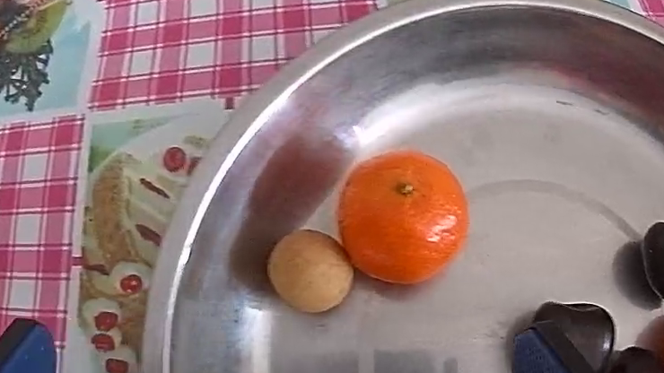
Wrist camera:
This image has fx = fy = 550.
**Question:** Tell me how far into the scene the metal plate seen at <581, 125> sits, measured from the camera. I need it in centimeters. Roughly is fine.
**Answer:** about 18 cm

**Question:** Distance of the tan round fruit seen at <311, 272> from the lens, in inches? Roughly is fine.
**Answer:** about 6 in

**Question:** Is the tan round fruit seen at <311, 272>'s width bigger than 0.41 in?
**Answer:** yep

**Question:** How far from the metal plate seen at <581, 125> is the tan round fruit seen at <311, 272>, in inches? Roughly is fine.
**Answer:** about 5 in

